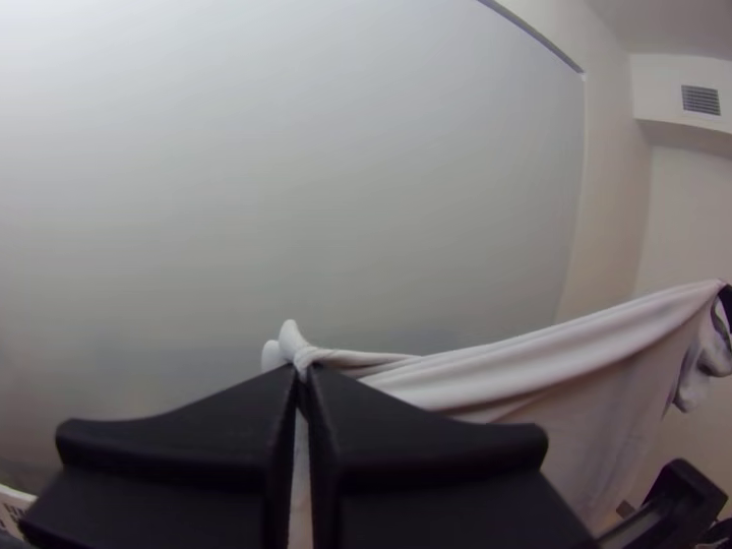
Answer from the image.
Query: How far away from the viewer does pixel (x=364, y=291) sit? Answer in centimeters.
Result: 65.2 centimeters
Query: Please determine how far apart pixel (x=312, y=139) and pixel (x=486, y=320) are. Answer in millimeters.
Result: 586 millimeters
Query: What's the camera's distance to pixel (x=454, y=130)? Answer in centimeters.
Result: 65.8 centimeters
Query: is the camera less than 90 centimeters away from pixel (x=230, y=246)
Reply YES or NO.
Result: YES
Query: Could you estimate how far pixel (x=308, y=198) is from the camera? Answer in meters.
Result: 0.559 meters
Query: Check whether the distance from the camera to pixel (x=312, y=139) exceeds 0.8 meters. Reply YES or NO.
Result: NO
